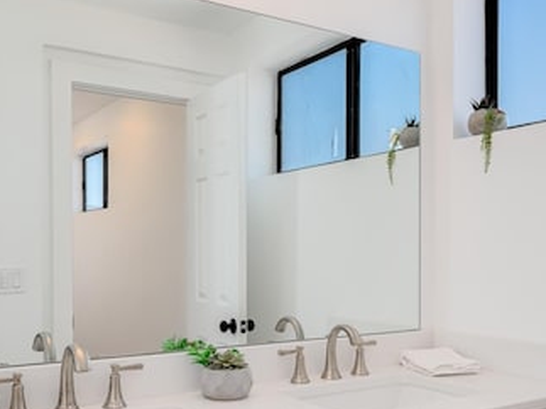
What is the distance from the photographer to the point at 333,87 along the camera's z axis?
6.55 ft

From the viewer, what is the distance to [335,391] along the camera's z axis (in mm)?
1707

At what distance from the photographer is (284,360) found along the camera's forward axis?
5.80 feet

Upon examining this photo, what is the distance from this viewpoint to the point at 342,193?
201 cm

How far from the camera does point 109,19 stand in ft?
5.24

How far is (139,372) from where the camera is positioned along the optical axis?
1524 millimetres

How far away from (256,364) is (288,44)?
0.95m

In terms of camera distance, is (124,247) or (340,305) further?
(340,305)

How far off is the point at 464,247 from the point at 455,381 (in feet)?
1.60

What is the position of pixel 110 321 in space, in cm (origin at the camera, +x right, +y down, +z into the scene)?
(-41, 30, 154)

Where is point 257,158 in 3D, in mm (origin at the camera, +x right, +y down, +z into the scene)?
(-44, -135, 1859)

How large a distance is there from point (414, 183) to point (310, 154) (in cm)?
41

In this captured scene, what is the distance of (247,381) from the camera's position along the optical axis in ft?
4.98

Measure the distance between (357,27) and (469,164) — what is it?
1.89ft

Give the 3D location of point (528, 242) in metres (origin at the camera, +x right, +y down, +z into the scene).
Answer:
(0.78, 0.12, 1.83)

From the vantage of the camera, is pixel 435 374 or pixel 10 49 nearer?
pixel 10 49

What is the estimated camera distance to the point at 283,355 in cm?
176

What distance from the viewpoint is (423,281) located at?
2.10 meters

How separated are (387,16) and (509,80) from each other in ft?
1.55

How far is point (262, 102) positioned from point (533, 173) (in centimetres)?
84
